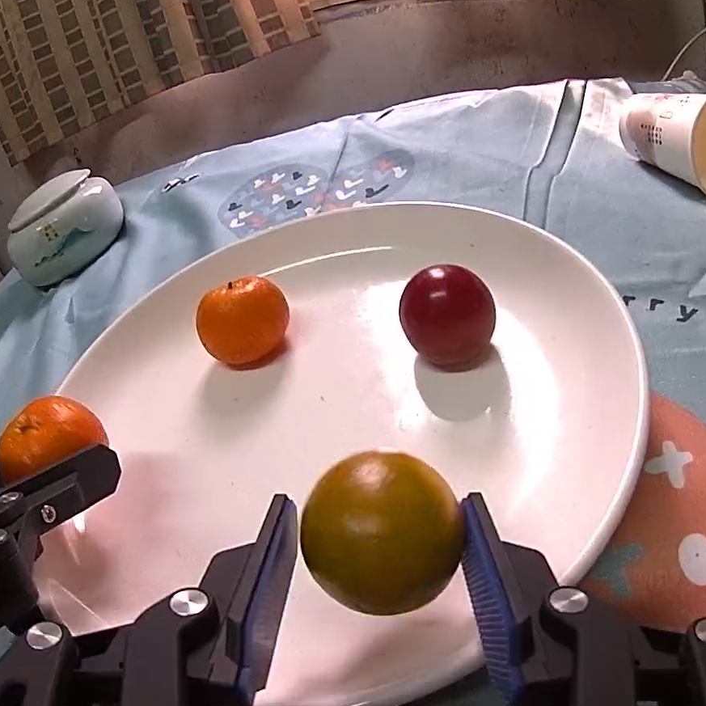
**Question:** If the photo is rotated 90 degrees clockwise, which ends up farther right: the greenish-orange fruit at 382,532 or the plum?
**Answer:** the plum

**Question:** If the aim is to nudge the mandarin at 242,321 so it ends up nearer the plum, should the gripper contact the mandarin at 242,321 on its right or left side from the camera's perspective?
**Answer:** left

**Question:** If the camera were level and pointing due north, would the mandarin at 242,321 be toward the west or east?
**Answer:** west

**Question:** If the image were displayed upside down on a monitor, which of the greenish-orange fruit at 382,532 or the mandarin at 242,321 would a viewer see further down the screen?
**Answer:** the mandarin

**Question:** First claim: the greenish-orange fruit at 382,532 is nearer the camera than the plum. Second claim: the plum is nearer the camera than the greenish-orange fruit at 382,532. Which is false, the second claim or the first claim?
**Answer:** the second claim

